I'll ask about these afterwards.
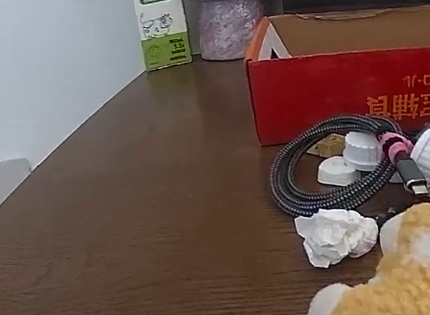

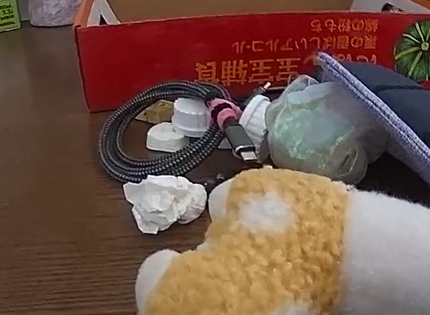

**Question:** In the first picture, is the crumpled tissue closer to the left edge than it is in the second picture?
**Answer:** no

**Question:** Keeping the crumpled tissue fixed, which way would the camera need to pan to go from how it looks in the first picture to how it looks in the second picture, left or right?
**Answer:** right

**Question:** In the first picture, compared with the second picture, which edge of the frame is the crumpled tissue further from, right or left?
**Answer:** left

